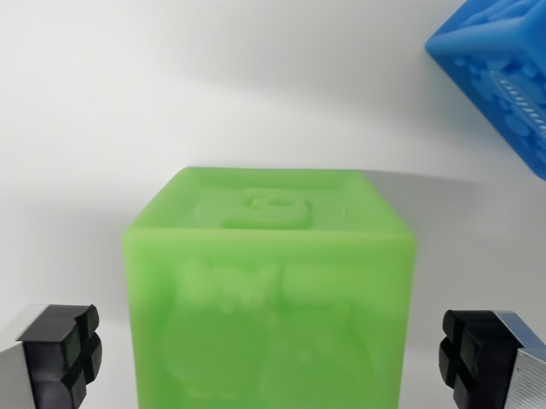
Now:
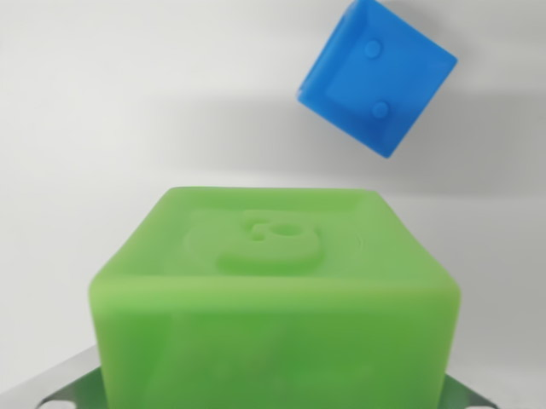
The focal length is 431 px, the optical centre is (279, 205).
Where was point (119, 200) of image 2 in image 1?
[8, 187]
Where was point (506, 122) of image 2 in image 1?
out of view
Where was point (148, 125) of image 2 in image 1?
[96, 42]
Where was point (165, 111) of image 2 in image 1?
[138, 18]
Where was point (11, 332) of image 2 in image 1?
out of view
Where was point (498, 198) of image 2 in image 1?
out of view
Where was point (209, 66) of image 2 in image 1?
out of view
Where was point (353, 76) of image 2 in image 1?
out of view
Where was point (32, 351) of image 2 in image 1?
out of view
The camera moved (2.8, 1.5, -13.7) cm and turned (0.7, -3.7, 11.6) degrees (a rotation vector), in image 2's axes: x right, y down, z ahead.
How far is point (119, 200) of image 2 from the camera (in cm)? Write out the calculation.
Same point in image 1: (8, 187)
Lens distortion: small
Corrected for the turn = (8, 187) rotated by (-0.7, 3.7, -11.6) degrees = (47, 243)
Parallax in x = 47 - 119 = -72 px
Pixels from centre = 47 - 279 = -232 px
Depth = (focal length * move right - pixels from centre * move ahead) / parallax = (431 * 2.8 - (-232) * (-13.7)) / (-72) = (1206.8 - 3178.4) / (-72) = -1971.6 / (-72) = 27.4 cm
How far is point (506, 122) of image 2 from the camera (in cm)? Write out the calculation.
Same point in image 1: out of view, so can't triangulate
Estimated depth: about 25.8 cm
